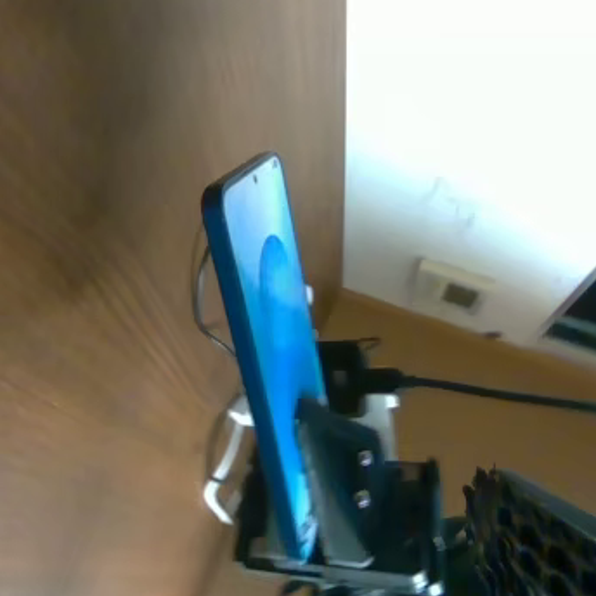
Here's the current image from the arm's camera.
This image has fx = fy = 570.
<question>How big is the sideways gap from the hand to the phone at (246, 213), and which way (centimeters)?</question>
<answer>1 to the right</answer>
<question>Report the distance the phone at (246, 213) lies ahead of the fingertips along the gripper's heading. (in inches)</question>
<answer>5</answer>
